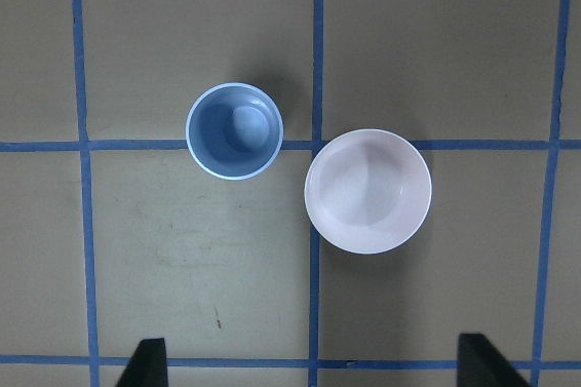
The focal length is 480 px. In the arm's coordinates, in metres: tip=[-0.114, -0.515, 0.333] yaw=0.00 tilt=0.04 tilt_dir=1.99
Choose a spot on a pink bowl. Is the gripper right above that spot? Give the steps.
Pink bowl: at (369, 191)
Going straight down, the gripper lands at: (291, 205)
Gap right in the image ≈ 0.080 m
Gap up in the image ≈ 0.014 m
Image right, in the arm's axes = (cos(yaw), sin(yaw)) = (cos(0.00), sin(0.00)) = (1.000, 0.000)
Image up, in the arm's axes = (-sin(yaw), cos(yaw)) = (0.000, 1.000)
Move = gap right · image right + gap up · image up = 0.080 · (1.000, 0.000) + 0.014 · (0.000, 1.000) = (0.080, 0.014) m
New position = tip + move = (-0.114, -0.515) + (0.080, 0.014) = (-0.034, -0.501) m
Distance to move = √(0.080² + 0.014²) = 0.081 m
Lined up (within 0.02 m)? 0.081 ≥ 0.02, so no
